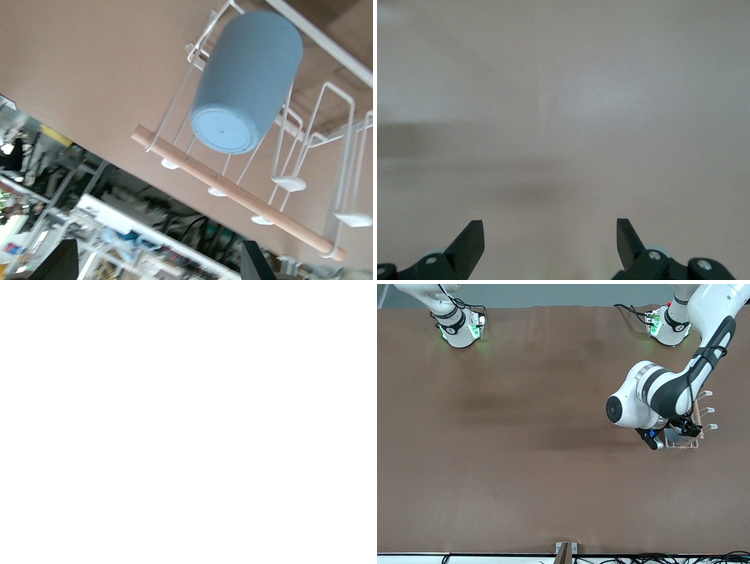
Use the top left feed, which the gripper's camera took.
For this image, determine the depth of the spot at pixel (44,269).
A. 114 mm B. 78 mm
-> A.
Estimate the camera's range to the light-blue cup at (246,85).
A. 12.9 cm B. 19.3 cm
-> B.
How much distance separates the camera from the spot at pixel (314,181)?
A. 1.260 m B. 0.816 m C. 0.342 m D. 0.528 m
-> D.
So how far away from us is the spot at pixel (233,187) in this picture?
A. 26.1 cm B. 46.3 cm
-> A.
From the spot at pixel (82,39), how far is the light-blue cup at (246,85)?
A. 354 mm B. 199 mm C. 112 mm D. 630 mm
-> A.
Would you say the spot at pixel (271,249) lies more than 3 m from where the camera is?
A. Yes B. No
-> B.
